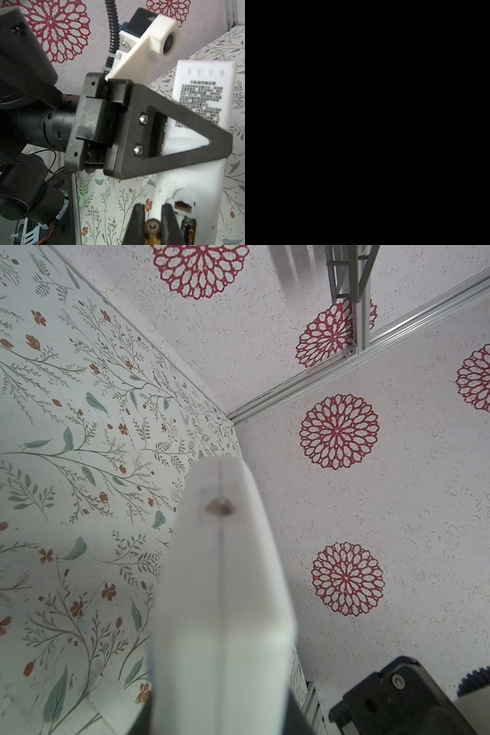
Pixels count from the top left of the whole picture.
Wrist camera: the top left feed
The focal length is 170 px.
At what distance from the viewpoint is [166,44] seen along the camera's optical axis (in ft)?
0.505

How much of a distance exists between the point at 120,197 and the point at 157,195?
0.775ft

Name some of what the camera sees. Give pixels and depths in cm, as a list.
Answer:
- battery [153, 232]: 7.9 cm

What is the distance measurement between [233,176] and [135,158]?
0.751 ft

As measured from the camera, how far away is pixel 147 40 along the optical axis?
15.1 cm

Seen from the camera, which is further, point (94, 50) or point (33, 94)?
point (94, 50)

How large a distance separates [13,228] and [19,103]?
40.2 centimetres

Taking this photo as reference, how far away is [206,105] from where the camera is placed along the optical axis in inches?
4.75

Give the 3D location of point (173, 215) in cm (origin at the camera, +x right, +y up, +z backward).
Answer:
(2.5, -4.2, -8.0)

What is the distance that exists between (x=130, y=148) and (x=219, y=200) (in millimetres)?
70

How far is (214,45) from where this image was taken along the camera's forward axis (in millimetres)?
544

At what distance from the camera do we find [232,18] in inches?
23.72

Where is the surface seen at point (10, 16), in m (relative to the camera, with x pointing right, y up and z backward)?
(-0.077, 0.071, -0.135)

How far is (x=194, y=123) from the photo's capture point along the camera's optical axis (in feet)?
0.376

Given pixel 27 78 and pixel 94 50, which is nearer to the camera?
pixel 27 78

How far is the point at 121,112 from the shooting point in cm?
12.9

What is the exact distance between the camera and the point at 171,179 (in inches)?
4.86

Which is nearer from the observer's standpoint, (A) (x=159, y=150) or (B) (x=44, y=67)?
(A) (x=159, y=150)
